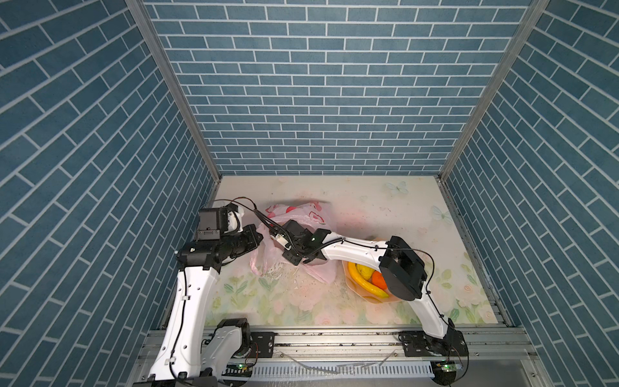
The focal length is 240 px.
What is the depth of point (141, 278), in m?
0.743
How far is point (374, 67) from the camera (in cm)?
85.7
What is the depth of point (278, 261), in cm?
82.1
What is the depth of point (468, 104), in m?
0.971
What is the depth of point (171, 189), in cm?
89.3
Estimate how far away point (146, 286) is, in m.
0.759
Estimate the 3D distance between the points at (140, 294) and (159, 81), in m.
0.716
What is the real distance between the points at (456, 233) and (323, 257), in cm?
69.9
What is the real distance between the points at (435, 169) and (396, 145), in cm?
28.7
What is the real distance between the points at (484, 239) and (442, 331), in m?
0.523
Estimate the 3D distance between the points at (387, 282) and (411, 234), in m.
0.543
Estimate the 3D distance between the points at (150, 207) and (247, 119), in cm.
50.2
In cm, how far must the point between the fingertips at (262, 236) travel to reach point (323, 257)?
21.4
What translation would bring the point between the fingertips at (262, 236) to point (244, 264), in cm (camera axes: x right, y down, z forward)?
-11.5, 13.9, 17.6
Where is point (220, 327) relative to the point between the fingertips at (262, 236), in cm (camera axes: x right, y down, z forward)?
-8.8, 22.9, -10.7
